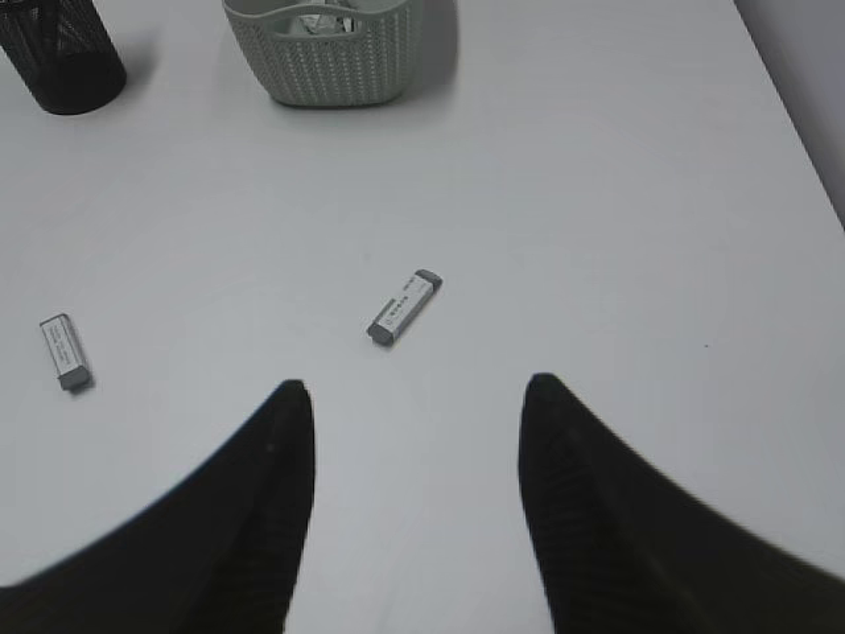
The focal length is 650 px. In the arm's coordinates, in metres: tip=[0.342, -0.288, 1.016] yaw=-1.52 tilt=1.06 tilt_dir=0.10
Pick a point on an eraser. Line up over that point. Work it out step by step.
Eraser: pixel (400, 311)
Spot straight below the gripper: below the picture
Error right in the picture ~ -0.024 m
Error up in the picture ~ 0.178 m
Picture right, in the arm's axes = (cos(yaw), sin(yaw)) = (cos(-1.52), sin(-1.52)) = (0.051, -0.999)
Picture up, in the arm's axes = (-sin(yaw), cos(yaw)) = (0.999, 0.051)
Move = error right * picture right + error up * picture up = -0.024 * (0.051, -0.999) + 0.178 * (0.999, 0.051) = (0.177, 0.033) m
New position = tip + move = (0.342, -0.288) + (0.177, 0.033) = (0.519, -0.255) m
Distance to move = sqrt(0.177**2 + 0.033**2) = 0.180 m
Lined up to begin with (within 0.02 m)? 0.180 >= 0.02, so no
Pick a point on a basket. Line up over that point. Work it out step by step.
Basket: pixel (362, 66)
Spot straight below the gripper: below the picture
Error right in the picture ~ -0.049 m
Error up in the picture ~ 0.378 m
Picture right, in the arm's axes = (cos(yaw), sin(yaw)) = (cos(-1.52), sin(-1.52)) = (0.051, -0.999)
Picture up, in the arm's axes = (-sin(yaw), cos(yaw)) = (0.999, 0.051)
Move = error right * picture right + error up * picture up = -0.049 * (0.051, -0.999) + 0.378 * (0.999, 0.051) = (0.375, 0.068) m
New position = tip + move = (0.342, -0.288) + (0.375, 0.068) = (0.717, -0.220) m
Distance to move = sqrt(0.375**2 + 0.068**2) = 0.381 m
Lined up to begin with (within 0.02 m)? 0.381 >= 0.02, so no
